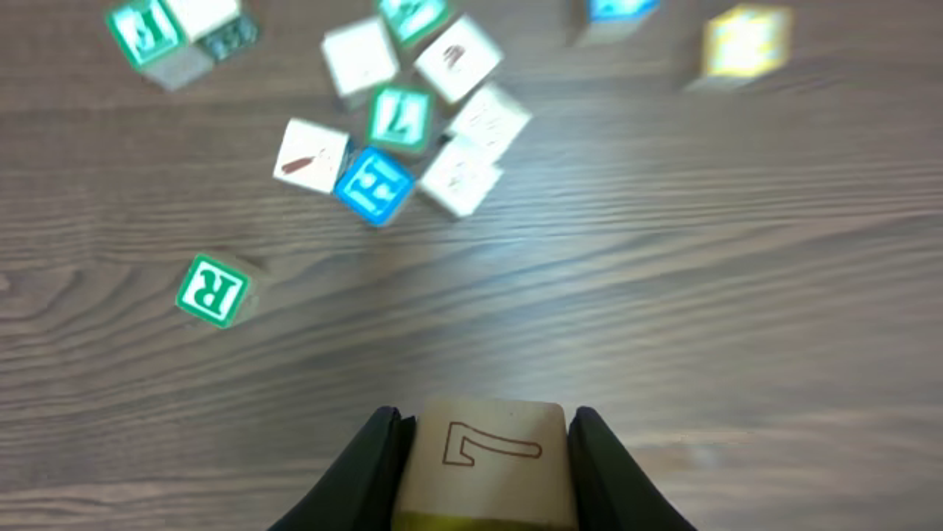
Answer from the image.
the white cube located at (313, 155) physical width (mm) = 32
